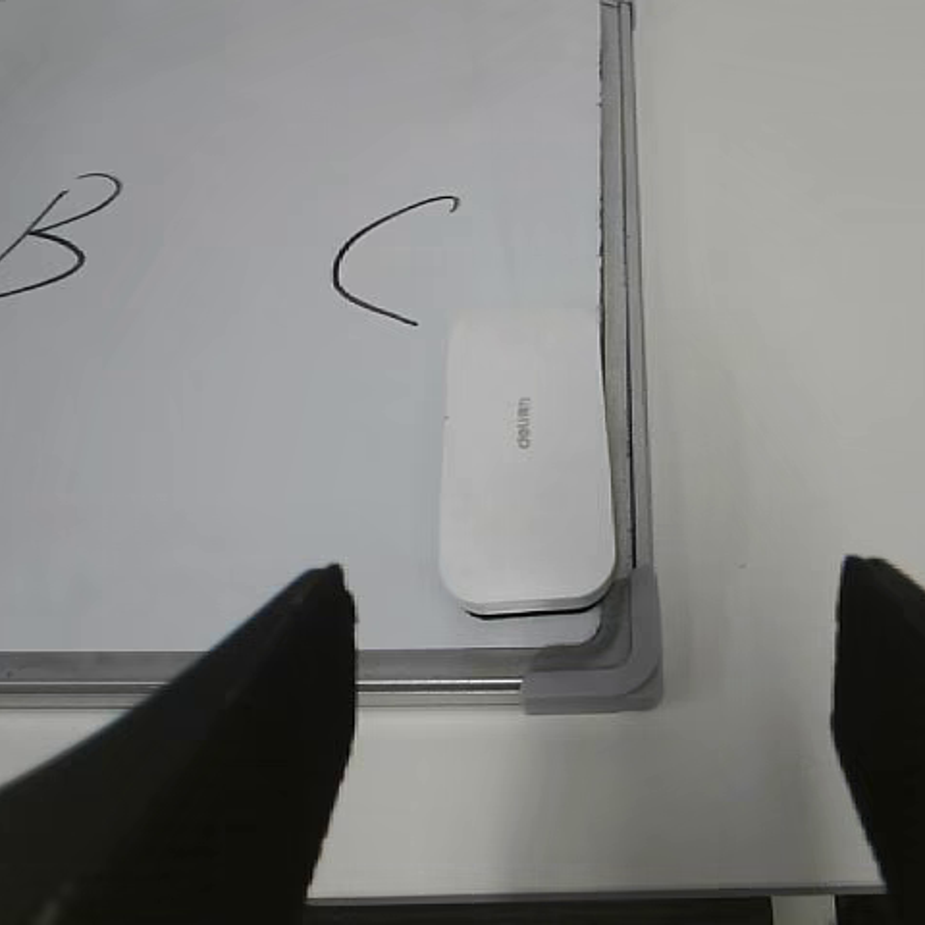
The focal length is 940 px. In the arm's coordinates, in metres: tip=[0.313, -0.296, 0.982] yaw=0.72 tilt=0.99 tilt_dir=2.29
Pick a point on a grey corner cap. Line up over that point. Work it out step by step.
Grey corner cap: pixel (607, 663)
Where the gripper would land: (585, 865)
Gap right in the picture ≈ 0.008 m
Gap up in the picture ≈ 0.061 m
Picture right, in the arm's axes = (cos(yaw), sin(yaw)) = (cos(0.72), sin(0.72)) = (0.752, 0.659)
Picture up, in the arm's axes = (-sin(yaw), cos(yaw)) = (-0.659, 0.752)
Move = gap right * picture right + gap up * picture up = 0.008 * (0.752, 0.659) + 0.061 * (-0.659, 0.752) = (-0.034, 0.051) m
Goal = tip + move = (0.313, -0.296) + (-0.034, 0.051) = (0.279, -0.245) m
Distance to move = sqrt((-0.034)^2 + 0.051^2) = 0.061 m
Lined up before moving (within 0.02 m)? 0.061 >= 0.02, so no
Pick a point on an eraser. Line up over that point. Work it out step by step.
Eraser: pixel (528, 465)
Where the gripper would land: (585, 865)
Gap right in the picture ≈ -0.020 m
Gap up in the picture ≈ 0.140 m
Picture right, in the arm's axes = (cos(yaw), sin(yaw)) = (cos(0.72), sin(0.72)) = (0.752, 0.659)
Picture up, in the arm's axes = (-sin(yaw), cos(yaw)) = (-0.659, 0.752)
Move = gap right * picture right + gap up * picture up = -0.020 * (0.752, 0.659) + 0.140 * (-0.659, 0.752) = (-0.107, 0.092) m
Goal = tip + move = (0.313, -0.296) + (-0.107, 0.092) = (0.206, -0.204) m
Distance to move = sqrt((-0.107)^2 + 0.092^2) = 0.141 m
Lined up before moving (within 0.02 m)? 0.141 >= 0.02, so no
